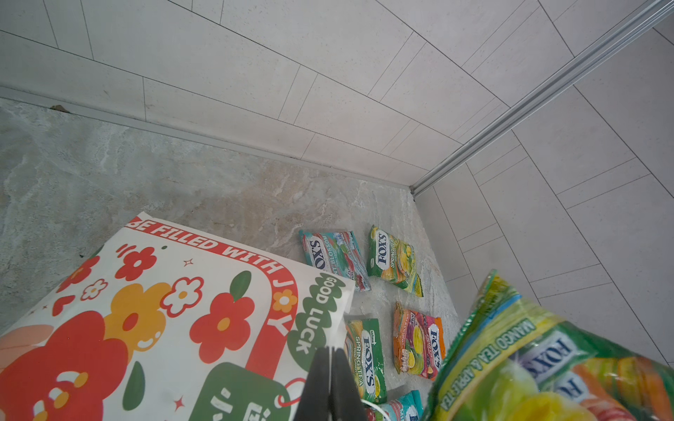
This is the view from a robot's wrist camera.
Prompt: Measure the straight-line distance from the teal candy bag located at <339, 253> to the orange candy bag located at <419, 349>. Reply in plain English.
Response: The straight-line distance between the teal candy bag located at <339, 253> and the orange candy bag located at <419, 349> is 27.3 centimetres.

